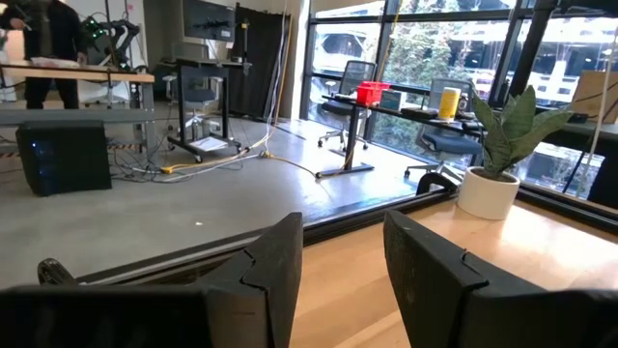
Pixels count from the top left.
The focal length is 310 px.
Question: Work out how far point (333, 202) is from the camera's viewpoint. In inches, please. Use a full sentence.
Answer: Along the camera's viewing axis, point (333, 202) is 99.5 inches out.

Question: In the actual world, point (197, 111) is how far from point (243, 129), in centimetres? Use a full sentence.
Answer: The estimated distance from point (243, 129) to point (197, 111) is 73.2 centimetres.

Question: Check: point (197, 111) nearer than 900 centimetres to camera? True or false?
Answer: True.

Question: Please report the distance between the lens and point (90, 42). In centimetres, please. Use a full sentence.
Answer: Point (90, 42) sits 251.1 centimetres from the camera.

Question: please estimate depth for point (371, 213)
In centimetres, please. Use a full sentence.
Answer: The depth of point (371, 213) is 51.2 centimetres.

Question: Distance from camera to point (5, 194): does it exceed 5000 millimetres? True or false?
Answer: False.

